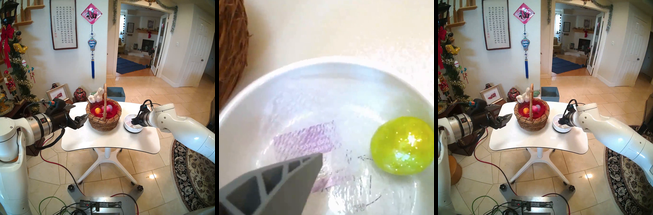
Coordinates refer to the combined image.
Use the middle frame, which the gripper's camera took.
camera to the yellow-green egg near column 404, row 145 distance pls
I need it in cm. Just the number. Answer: 12.4
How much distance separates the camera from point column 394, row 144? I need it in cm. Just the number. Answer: 12.7
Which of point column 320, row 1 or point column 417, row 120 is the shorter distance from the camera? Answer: point column 417, row 120
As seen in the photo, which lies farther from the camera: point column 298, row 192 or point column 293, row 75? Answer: point column 293, row 75
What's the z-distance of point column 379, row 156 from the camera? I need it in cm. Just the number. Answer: 13.6
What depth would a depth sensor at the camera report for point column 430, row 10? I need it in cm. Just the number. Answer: 24.2
